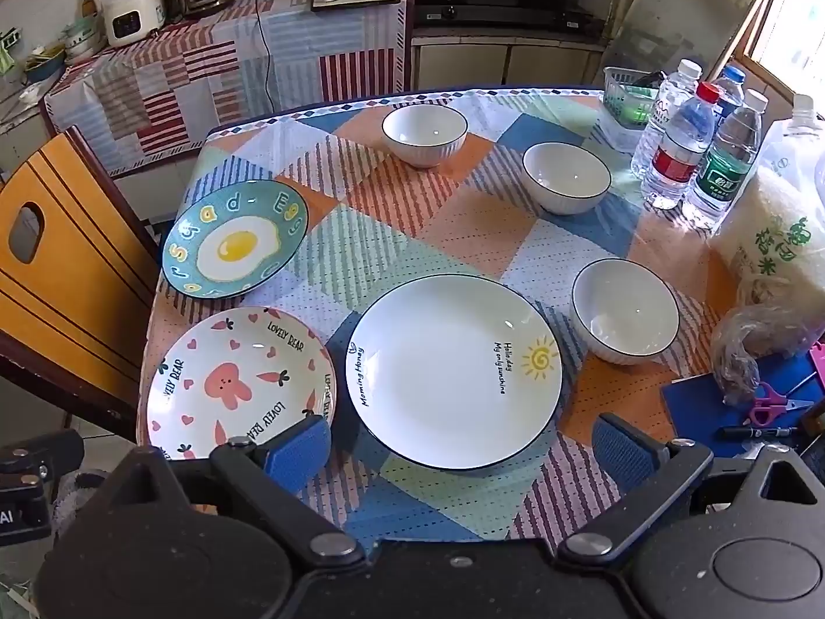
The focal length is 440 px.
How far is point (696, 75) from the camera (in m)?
0.470
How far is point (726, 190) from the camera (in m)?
0.510
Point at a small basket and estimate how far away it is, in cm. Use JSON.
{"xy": [629, 103], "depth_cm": 59.2}
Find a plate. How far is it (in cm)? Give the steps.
Position in the image: (454, 368)
Opposite edges: (346, 372), (561, 372)
Size in the image = 561 - 346 = 215 px
True size ~ 20.3 cm
Distance from the camera = focal length * true size / size in the image = 440 * 20.3 / 215 = 41.5 cm
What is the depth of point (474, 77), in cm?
141.6
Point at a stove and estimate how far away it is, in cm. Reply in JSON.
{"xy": [473, 6], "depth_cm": 122.6}
